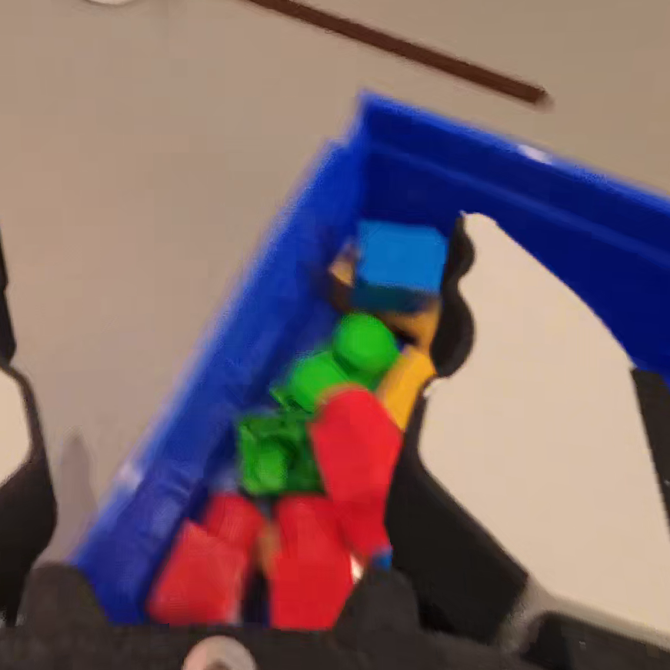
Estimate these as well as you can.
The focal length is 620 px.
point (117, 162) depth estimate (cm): 37
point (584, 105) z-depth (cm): 44
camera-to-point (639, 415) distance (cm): 9
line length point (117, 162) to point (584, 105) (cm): 31
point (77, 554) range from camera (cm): 20
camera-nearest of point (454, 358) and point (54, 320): point (454, 358)
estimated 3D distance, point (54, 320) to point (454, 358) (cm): 29
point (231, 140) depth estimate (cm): 39
